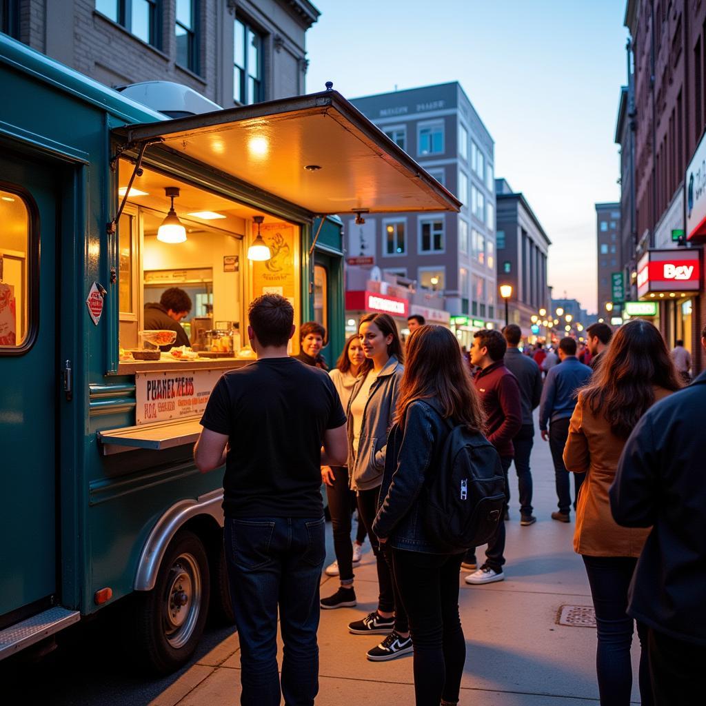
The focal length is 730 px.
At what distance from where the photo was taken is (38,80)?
3.19 metres

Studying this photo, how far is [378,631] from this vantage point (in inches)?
181

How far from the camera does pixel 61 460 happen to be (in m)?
3.40

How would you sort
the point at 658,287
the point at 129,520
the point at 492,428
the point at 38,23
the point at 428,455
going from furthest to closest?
the point at 658,287 > the point at 38,23 > the point at 492,428 > the point at 129,520 > the point at 428,455

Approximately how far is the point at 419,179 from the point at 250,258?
1.78 m

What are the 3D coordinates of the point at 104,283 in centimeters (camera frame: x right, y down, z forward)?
(-124, -35, 362)

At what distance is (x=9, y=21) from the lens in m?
10.4

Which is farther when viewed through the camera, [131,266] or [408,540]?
[131,266]

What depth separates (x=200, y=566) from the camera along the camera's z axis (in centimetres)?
430

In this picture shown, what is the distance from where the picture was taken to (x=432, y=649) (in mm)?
3061

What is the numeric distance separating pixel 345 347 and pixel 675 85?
647 inches

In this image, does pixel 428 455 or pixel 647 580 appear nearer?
pixel 647 580

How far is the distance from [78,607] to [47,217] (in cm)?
181

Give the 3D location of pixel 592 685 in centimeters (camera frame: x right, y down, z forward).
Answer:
(127, 176, 384)

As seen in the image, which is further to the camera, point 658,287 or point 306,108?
point 658,287

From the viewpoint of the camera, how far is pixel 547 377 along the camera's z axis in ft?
25.2

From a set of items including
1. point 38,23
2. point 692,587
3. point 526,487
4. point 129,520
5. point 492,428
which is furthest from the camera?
point 38,23

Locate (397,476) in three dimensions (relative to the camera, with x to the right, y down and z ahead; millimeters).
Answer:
(184, 508, 2996)

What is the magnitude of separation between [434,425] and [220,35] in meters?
14.5

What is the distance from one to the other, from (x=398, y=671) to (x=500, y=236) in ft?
251

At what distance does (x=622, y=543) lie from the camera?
3.04 meters

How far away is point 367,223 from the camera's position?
162 feet

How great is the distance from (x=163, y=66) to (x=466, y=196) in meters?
39.2
